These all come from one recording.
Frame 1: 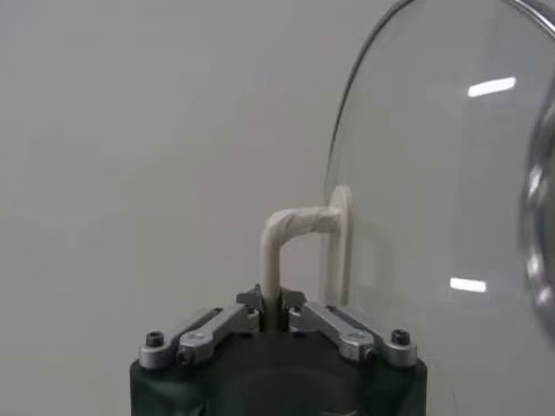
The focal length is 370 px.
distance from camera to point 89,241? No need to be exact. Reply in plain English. Point 89,241 has a depth from the camera of 491 mm.
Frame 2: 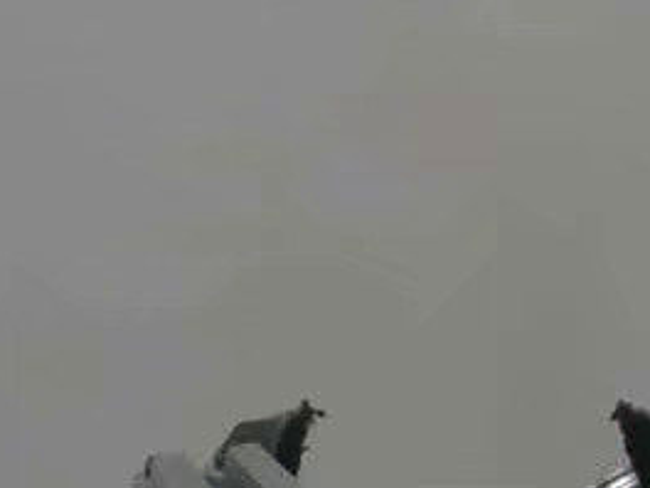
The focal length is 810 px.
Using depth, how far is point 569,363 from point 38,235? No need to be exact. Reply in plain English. From point 569,363 to point 38,235 it is 421 mm.
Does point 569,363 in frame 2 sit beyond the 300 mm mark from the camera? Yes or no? Yes.
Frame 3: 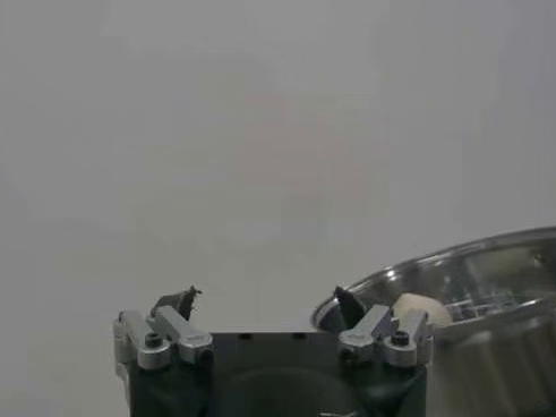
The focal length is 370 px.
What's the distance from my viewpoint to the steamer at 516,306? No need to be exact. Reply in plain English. The image puts the steamer at 516,306 at a depth of 261 mm.
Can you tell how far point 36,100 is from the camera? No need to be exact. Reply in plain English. From the viewpoint of this photo, point 36,100 is 570 mm away.
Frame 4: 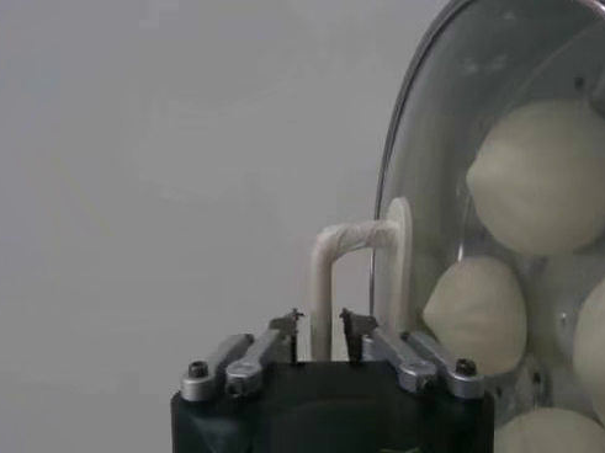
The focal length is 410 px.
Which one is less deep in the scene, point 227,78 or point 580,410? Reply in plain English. Of point 227,78 and point 580,410, the one in front from the camera's view is point 580,410.
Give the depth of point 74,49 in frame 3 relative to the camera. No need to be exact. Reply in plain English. The distance from the camera to point 74,49 in frame 3 comes out to 584 mm.
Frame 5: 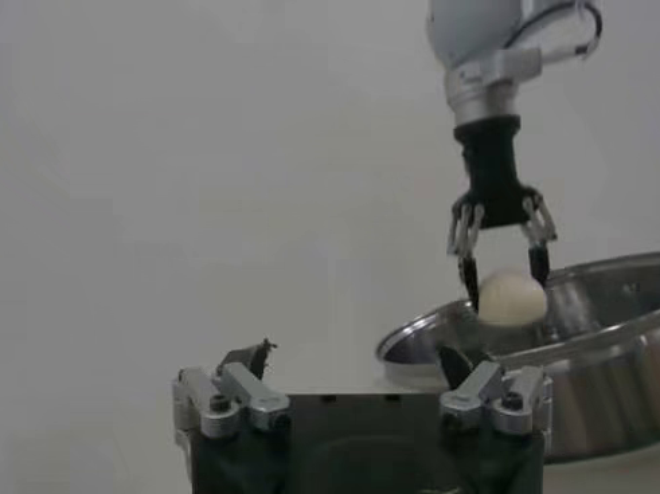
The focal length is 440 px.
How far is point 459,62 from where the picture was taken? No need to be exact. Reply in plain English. Point 459,62 has a depth from the camera of 403 mm.
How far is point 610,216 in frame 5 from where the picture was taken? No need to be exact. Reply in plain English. From where the picture was taken, point 610,216 in frame 5 is about 795 mm away.
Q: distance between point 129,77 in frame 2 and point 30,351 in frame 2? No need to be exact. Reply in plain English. The distance of point 129,77 in frame 2 from point 30,351 in frame 2 is about 215 mm.
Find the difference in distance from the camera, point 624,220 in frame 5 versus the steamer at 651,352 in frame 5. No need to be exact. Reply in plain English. Along the depth axis, point 624,220 in frame 5 lies beyond the steamer at 651,352 in frame 5 by 537 mm.
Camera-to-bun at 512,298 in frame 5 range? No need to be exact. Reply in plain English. The estimated depth of the bun at 512,298 in frame 5 from the camera is 426 mm.
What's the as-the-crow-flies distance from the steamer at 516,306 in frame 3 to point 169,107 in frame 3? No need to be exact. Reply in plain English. Measured in 3D, the distance from the steamer at 516,306 in frame 3 to point 169,107 in frame 3 is 555 mm.
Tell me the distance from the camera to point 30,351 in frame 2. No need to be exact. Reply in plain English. The depth at point 30,351 in frame 2 is 621 mm.
